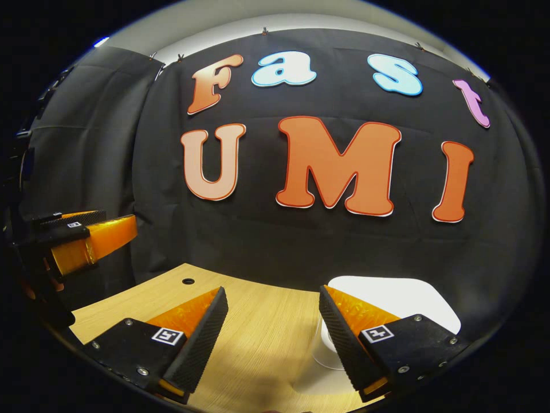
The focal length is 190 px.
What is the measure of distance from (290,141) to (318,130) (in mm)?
91

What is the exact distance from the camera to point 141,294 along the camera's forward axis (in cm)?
48.9

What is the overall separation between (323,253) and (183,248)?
647 mm

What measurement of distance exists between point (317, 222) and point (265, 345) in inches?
17.61

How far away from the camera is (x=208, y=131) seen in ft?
1.898

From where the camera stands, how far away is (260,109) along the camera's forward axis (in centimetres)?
49.9

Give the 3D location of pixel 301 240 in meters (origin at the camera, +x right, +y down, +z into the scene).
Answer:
(0.086, 0.126, 0.586)

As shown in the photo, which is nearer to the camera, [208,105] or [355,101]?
[355,101]

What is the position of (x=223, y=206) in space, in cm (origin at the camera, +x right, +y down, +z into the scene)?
(-18.6, -0.2, 64.5)

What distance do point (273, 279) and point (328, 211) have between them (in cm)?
38.4

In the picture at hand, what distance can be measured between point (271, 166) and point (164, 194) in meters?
0.496

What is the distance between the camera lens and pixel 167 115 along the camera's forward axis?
59.7 cm

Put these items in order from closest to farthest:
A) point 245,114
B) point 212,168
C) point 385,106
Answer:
1. point 385,106
2. point 245,114
3. point 212,168

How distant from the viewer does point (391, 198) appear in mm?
459

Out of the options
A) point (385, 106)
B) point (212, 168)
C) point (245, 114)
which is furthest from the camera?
point (212, 168)

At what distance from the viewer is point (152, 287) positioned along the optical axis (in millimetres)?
553

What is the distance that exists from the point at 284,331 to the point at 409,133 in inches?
30.01

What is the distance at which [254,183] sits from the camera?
1.894 feet

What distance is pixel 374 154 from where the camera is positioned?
43.5 cm

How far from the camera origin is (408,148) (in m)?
0.400

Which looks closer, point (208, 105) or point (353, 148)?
point (353, 148)

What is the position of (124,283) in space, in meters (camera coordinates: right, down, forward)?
(-0.690, 0.392, 0.547)

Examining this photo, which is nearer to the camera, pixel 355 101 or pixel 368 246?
pixel 355 101
